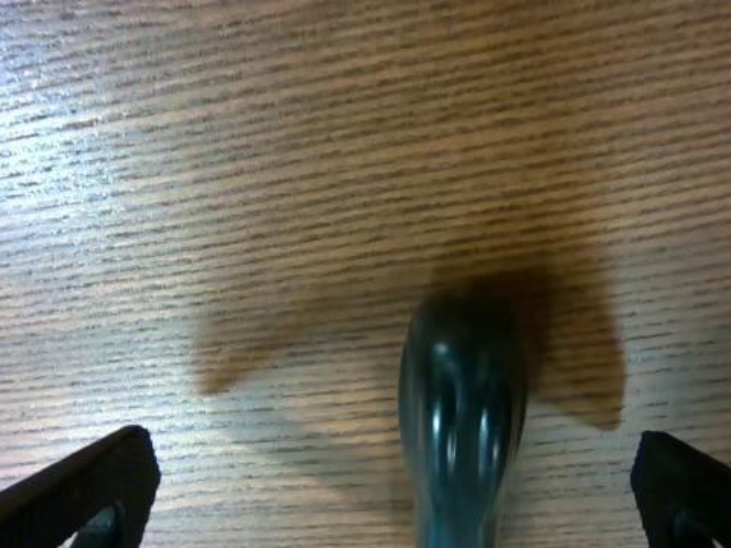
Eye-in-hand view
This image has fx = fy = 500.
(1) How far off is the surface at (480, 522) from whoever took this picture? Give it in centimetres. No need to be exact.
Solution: That's 9 cm.
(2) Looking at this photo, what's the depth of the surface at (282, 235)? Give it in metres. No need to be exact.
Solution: Roughly 0.09 m.
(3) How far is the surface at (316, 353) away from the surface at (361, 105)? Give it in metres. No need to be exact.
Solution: They're about 0.05 m apart.
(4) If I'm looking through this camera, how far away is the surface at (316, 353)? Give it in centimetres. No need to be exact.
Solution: The depth is 10 cm.
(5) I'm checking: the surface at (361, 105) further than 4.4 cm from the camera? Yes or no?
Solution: yes
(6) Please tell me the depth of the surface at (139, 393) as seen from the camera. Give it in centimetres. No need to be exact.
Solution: I'd estimate 11 cm.
